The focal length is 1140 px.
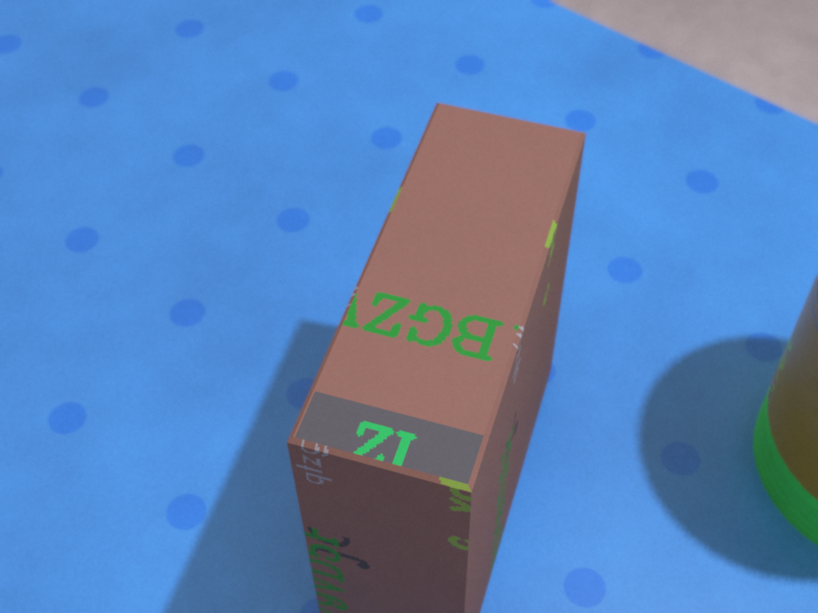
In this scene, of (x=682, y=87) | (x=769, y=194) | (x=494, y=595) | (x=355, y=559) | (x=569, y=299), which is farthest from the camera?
(x=682, y=87)

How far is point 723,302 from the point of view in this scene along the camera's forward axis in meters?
0.29

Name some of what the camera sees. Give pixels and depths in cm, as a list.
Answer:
- box (438, 369): 18.3 cm

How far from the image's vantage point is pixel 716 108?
13.27 inches

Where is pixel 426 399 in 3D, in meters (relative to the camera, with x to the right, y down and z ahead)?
(0.003, 0.015, 0.180)

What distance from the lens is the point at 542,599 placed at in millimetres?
245

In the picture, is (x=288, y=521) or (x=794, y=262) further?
(x=794, y=262)

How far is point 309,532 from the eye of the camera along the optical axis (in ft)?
0.66

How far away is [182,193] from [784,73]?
130.1cm

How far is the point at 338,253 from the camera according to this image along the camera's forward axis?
1.001 feet

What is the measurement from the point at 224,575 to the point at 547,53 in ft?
0.63

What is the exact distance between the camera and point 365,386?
182 millimetres

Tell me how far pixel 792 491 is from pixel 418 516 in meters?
0.10

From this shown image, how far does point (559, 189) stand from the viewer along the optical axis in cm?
20.7

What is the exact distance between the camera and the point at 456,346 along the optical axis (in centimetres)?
18.6

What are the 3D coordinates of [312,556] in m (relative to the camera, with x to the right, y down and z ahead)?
(-0.018, 0.046, 0.208)

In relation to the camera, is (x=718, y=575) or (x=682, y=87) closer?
(x=718, y=575)
